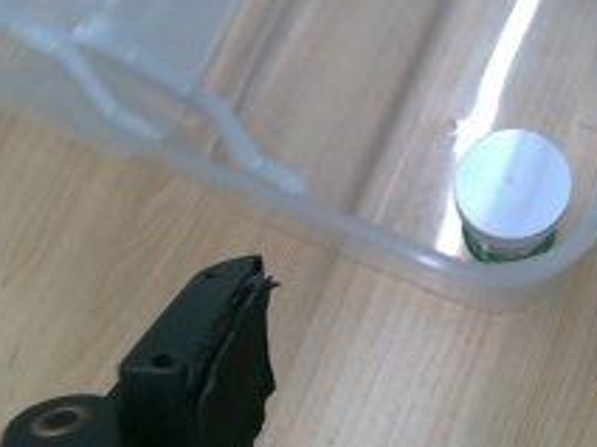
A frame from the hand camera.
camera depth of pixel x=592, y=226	24.0cm
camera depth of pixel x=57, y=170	33.9cm
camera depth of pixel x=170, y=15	34.4cm
